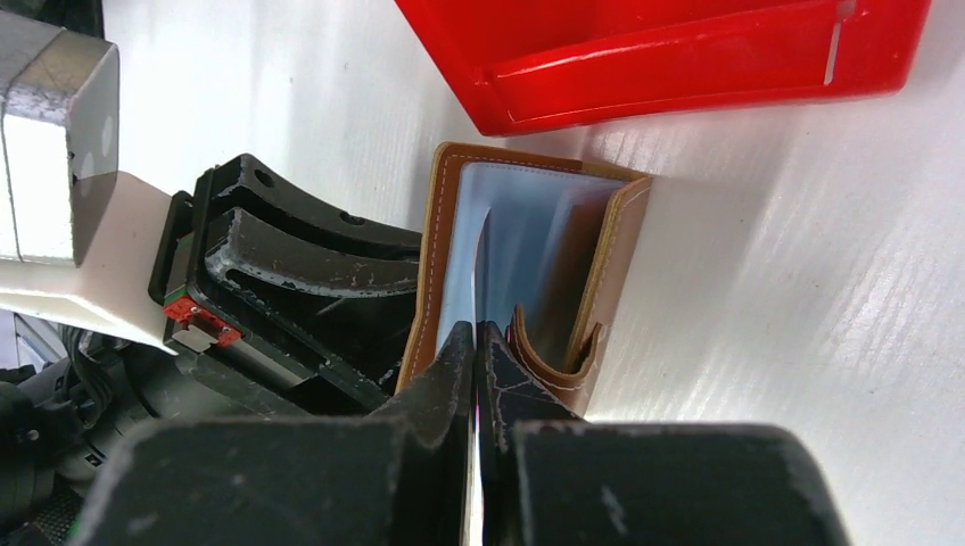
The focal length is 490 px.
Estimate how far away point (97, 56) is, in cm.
10.7
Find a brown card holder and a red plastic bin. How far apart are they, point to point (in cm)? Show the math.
Brown card holder: at (568, 378), depth: about 14.1 cm
Red plastic bin: at (551, 63), depth: about 14.6 cm
Offset in the image plane: about 9.3 cm
Depth offset = 14.6 - 14.1 = 0.5 cm
Distance = sqrt(offset in the image plane^2 + depth offset^2) = sqrt(9.3^2 + 0.5^2) = 9.3 cm
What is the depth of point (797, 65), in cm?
12.1
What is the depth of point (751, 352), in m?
0.170
